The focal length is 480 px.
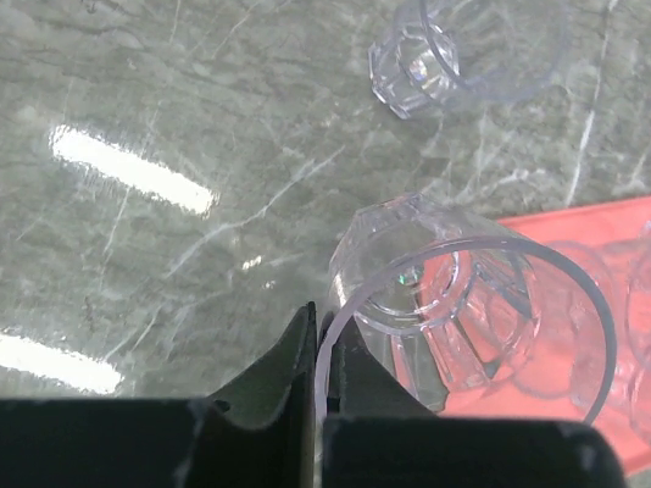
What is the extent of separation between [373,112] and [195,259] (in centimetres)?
14.3

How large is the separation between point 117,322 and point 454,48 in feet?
0.895

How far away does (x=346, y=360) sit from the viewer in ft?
0.326

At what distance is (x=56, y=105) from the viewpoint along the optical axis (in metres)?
0.256

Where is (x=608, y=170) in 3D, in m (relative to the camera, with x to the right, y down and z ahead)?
(0.223, -0.058, 0.364)

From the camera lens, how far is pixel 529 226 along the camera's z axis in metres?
0.339

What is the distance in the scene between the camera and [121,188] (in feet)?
0.871

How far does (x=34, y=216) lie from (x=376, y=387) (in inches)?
9.29

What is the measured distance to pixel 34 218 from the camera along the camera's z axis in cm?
25.4

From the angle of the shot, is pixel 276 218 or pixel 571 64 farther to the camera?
pixel 571 64

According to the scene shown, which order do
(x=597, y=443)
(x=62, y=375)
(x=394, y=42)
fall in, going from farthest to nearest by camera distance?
1. (x=394, y=42)
2. (x=62, y=375)
3. (x=597, y=443)

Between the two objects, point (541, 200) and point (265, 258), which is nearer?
point (265, 258)

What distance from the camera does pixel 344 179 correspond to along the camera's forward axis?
0.302 m

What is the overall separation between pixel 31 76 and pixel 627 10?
0.414m

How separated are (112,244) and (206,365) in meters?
0.086

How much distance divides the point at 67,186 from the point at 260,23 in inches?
5.55

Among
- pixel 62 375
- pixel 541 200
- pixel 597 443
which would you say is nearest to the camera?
pixel 597 443

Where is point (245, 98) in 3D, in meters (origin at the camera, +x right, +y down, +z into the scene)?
(-0.046, -0.085, 0.283)

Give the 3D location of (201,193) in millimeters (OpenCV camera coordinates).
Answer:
(-70, -29, 277)

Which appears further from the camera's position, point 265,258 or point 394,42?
point 394,42

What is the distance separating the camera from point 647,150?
0.376 meters

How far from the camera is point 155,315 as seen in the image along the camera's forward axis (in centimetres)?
27.2

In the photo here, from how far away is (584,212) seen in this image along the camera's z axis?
354 millimetres
